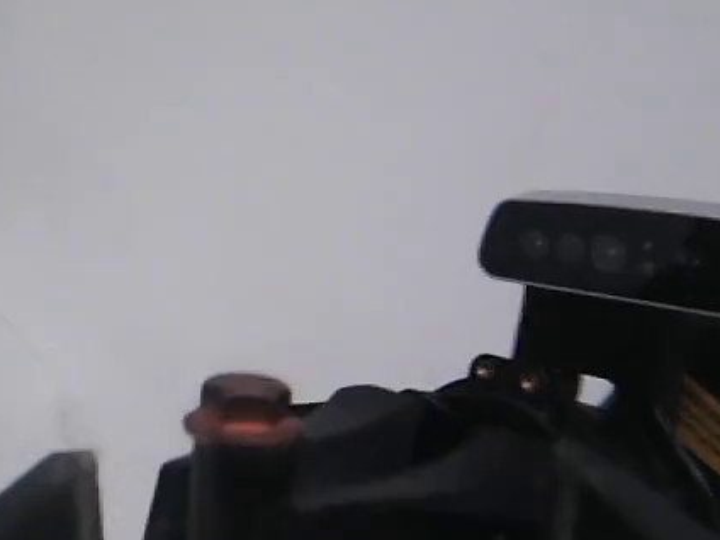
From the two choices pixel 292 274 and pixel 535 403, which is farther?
pixel 292 274

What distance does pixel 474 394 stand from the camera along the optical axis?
20.9cm

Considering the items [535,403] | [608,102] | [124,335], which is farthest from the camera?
[124,335]

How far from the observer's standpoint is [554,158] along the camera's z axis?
62.7 centimetres

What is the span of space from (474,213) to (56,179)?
1.180 ft

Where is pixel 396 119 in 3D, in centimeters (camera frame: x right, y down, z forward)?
(2.8, -11.6, 64.7)

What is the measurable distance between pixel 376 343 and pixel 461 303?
75 millimetres

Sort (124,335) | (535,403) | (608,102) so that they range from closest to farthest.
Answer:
(535,403)
(608,102)
(124,335)

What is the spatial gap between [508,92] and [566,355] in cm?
44.5

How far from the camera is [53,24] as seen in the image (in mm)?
702

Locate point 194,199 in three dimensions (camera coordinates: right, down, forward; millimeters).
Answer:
(-138, -59, 691)

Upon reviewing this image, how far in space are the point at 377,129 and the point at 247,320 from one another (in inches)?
7.45

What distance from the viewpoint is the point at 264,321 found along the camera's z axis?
2.257 feet

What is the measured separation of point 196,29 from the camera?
67.4 cm

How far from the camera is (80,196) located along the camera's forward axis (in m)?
0.715

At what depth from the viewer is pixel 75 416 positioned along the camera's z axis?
736mm

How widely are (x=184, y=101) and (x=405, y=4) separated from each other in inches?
7.63

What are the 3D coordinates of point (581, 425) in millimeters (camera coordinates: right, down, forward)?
(51, 36, 198)

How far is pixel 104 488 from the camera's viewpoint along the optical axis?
0.704 m

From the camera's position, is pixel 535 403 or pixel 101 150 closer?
pixel 535 403

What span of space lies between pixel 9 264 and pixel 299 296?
27.3cm

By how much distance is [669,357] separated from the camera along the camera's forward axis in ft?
0.678

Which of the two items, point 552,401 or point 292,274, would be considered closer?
point 552,401
